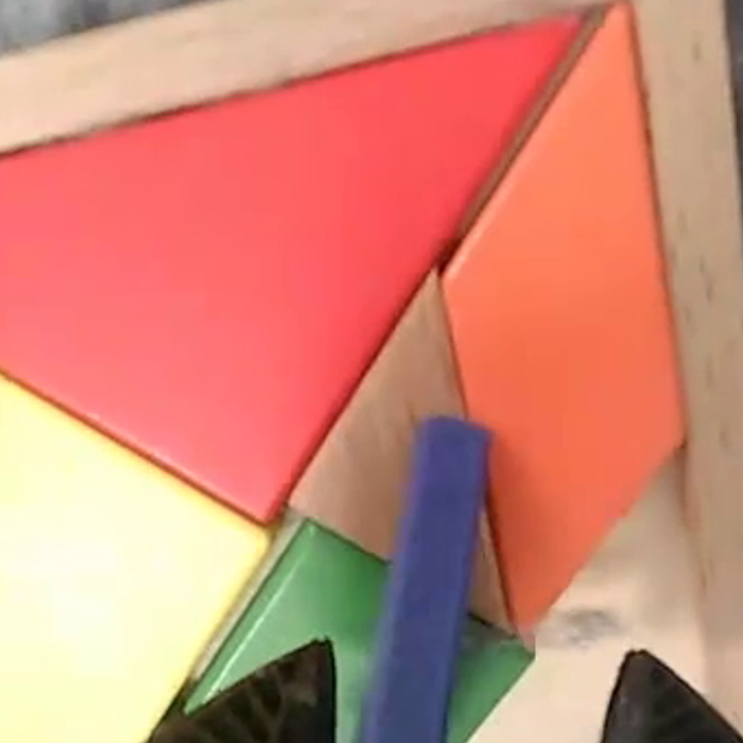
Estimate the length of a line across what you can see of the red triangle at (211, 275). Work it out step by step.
Physical size ≈ 4.8 cm
Opposite edges: (171, 115), (272, 517)
Size in pixels = sqrt((272 - 171)^2 + (517 - 115)^2) = 414 px
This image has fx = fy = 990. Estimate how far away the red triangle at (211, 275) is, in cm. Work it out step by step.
Depth = focal length * physical size / size in pixels = 990 * 4.8 / 414 = 11.5 cm
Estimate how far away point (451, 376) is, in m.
0.12
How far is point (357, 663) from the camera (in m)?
0.13
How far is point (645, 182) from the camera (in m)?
0.11
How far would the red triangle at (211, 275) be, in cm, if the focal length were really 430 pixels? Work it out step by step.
Depth = focal length * physical size / size in pixels = 430 * 4.8 / 414 = 5.0 cm
